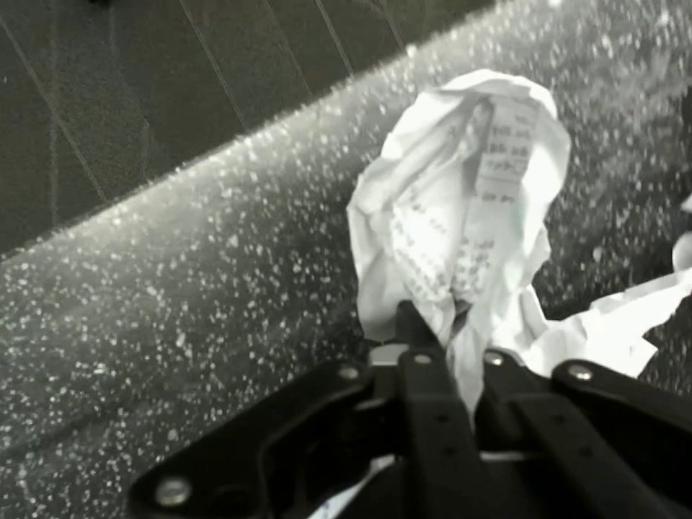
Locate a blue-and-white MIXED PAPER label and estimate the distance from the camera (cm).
No blue-and-white MIXED PAPER label in view, so I can't say.
Locate a crumpled white paper scrap with one point.
(444, 209)
